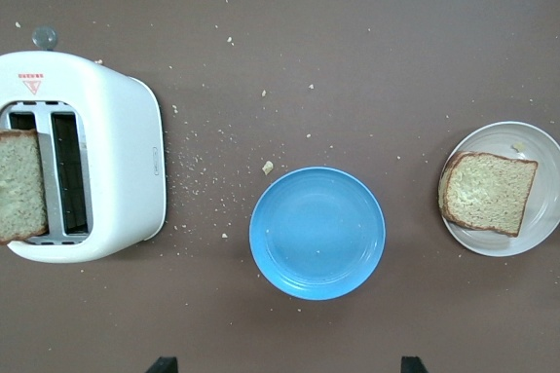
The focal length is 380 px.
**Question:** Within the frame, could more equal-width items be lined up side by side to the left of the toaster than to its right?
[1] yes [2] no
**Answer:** [2] no

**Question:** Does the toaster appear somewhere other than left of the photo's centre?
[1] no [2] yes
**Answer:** [1] no

